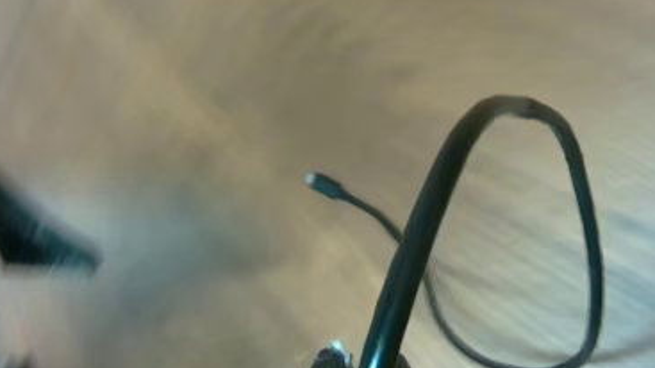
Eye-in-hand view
**Question:** The point at column 277, row 231 and the point at column 282, row 61: distance?
[1] 17.4 in
[2] 5.6 in
[3] 9.8 in
[4] 3.1 in
**Answer:** 2

**Question:** The point at column 448, row 215 and the point at column 273, row 65: distance?
[1] 8.4 in
[2] 4.8 in
**Answer:** 1

**Question:** The point at column 361, row 299 and the point at column 109, row 161: distance?
[1] 6.8 in
[2] 65.4 in
[3] 14.4 in
[4] 30.7 in
**Answer:** 3

**Question:** camera to the point at column 448, row 215 distance pls
[1] 14.1 in
[2] 25.9 in
[3] 88.1 in
[4] 47.8 in
**Answer:** 1

